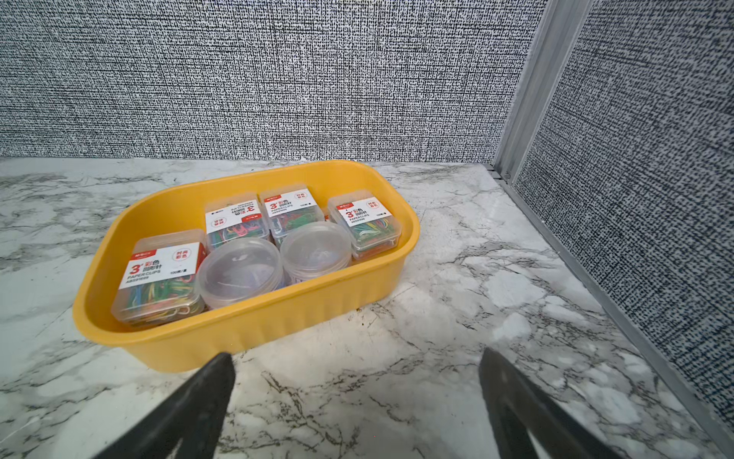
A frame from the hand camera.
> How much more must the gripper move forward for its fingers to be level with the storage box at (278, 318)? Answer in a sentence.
Looking down the gripper's axis, the fingertips are behind the storage box at (278, 318) by 3.1 inches.
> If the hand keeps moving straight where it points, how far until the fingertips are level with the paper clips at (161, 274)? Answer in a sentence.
The gripper's remaining advance to be level with the paper clips at (161, 274) is 3.9 inches.
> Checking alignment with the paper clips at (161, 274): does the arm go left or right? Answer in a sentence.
The paper clips at (161, 274) is positioned to the gripper's left.
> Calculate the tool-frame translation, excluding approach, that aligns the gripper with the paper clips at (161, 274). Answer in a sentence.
To line the gripper up with the paper clips at (161, 274) in its own frame, it should move 6.1 inches left and 1.4 inches down.
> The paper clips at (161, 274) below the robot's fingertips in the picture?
No.
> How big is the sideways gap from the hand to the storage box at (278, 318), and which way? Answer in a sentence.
For the fingers to line up with the storage box at (278, 318), the hand should shift 2.4 inches left.
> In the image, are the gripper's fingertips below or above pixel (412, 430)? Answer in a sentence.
In the image, the gripper's fingertips are above pixel (412, 430).
